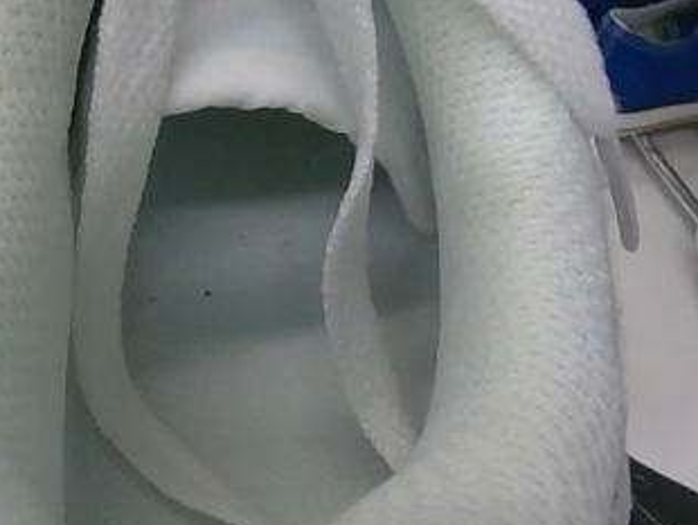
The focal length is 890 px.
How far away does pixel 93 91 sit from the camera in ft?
0.31

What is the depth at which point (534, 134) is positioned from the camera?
93mm

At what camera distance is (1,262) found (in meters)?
0.08

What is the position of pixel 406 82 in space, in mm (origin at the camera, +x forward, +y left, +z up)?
(102, -6, 21)

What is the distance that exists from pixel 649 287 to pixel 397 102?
0.52m

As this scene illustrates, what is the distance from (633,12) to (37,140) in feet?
1.80

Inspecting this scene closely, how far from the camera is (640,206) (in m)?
0.62

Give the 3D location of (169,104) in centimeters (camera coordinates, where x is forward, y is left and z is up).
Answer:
(9.8, 2.0, 1.8)

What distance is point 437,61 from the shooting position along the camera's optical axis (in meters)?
0.10

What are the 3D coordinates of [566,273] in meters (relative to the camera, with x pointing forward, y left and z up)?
(0.088, -0.021, -0.001)

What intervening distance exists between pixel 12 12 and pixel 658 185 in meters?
0.60

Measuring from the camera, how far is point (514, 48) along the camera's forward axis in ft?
0.31

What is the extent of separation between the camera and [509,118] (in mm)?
93

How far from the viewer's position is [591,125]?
0.10m

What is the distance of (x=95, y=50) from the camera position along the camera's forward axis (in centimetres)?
9.4
